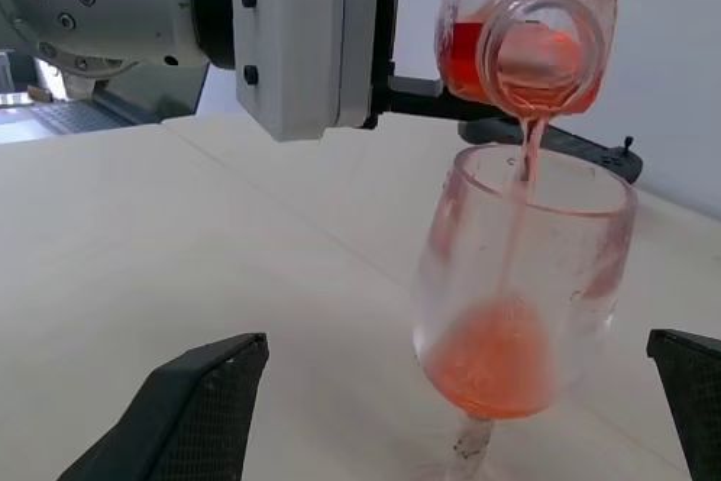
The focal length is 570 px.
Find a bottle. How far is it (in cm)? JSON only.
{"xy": [536, 68], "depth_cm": 16.5}
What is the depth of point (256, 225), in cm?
48.5
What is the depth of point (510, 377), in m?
0.179
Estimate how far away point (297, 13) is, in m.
0.159
